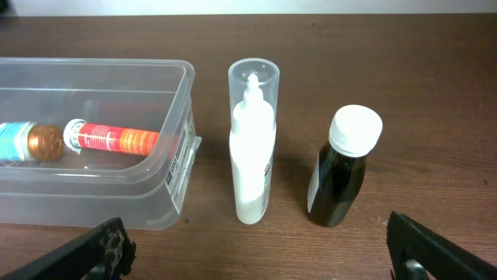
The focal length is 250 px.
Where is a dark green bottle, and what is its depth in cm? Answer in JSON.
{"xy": [356, 127], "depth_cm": 15.4}
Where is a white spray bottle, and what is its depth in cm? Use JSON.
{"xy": [252, 133], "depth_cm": 15.3}
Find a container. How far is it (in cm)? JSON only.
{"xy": [101, 185], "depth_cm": 16.2}
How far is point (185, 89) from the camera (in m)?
0.206
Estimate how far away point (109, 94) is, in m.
0.262
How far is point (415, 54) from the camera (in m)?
0.431
